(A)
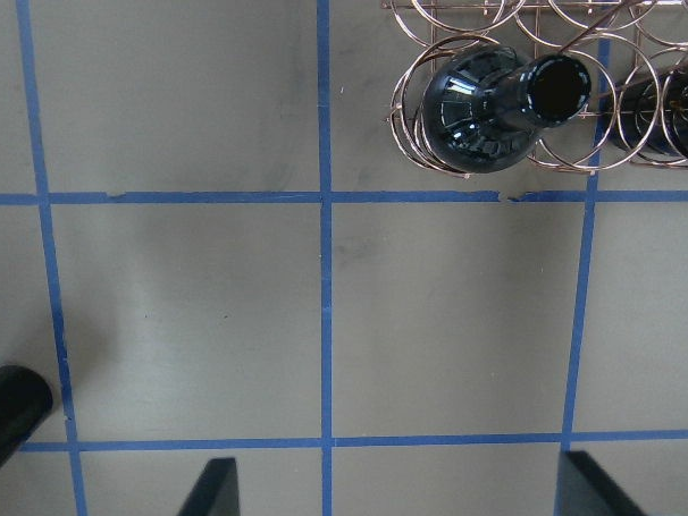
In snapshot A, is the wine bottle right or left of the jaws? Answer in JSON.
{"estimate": "right"}
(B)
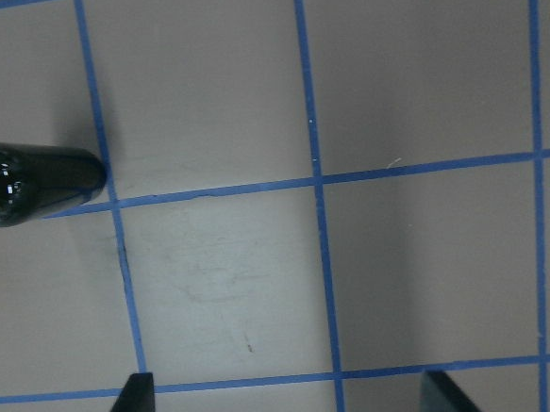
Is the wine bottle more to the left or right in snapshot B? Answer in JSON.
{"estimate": "left"}
